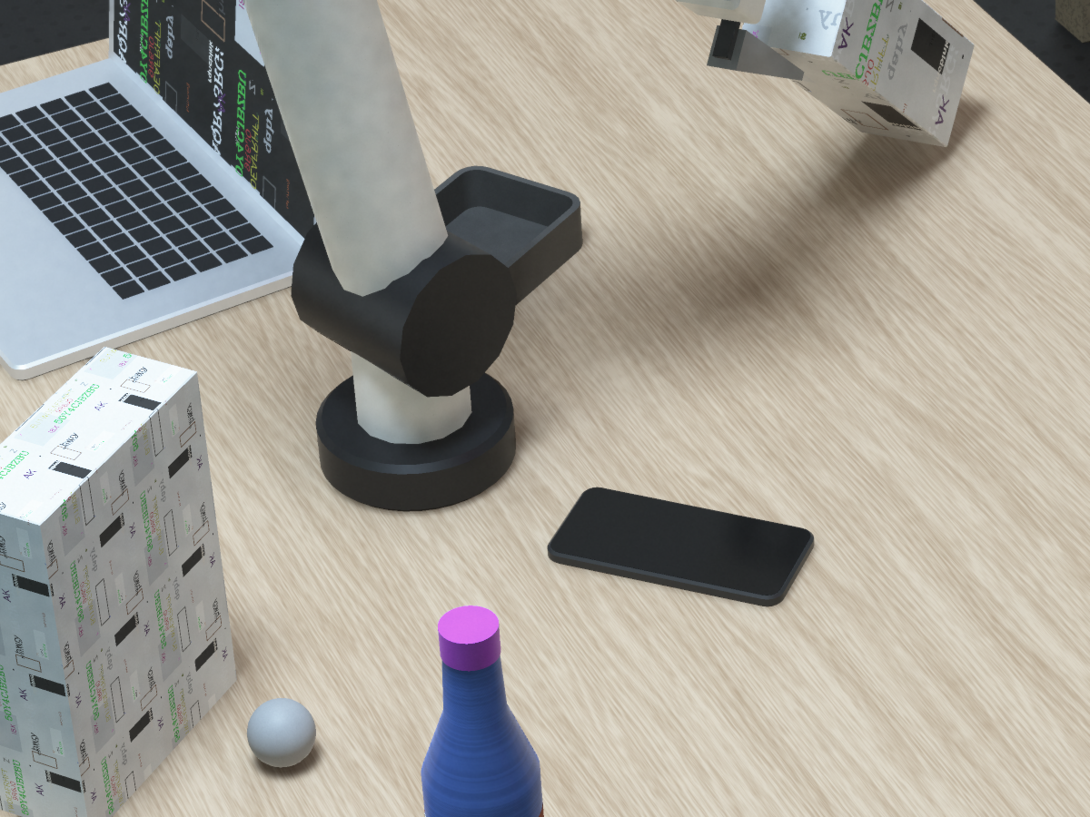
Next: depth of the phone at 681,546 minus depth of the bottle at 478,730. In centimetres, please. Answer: 39 centimetres
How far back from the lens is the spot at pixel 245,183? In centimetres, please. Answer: 265 centimetres
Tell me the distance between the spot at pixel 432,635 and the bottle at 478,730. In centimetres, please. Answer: 35 centimetres
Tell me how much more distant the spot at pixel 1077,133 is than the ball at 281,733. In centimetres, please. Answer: 53 centimetres
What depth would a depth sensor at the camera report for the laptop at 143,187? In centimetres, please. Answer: 266 centimetres
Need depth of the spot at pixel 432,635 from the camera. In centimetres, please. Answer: 226 centimetres
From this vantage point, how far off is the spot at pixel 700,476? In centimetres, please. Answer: 237 centimetres
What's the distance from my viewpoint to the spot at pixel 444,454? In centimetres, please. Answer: 235 centimetres
